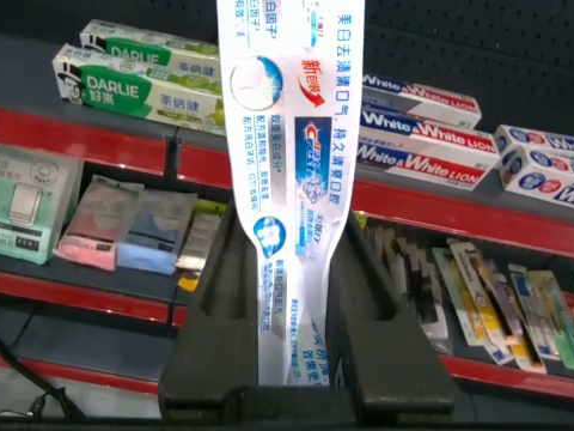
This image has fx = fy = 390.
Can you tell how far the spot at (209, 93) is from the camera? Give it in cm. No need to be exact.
41 centimetres
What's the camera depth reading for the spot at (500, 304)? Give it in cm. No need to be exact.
89 centimetres
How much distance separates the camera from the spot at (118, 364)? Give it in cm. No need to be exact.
101 centimetres
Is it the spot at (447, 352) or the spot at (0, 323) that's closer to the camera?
The spot at (447, 352)
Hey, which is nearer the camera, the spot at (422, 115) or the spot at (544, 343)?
The spot at (422, 115)
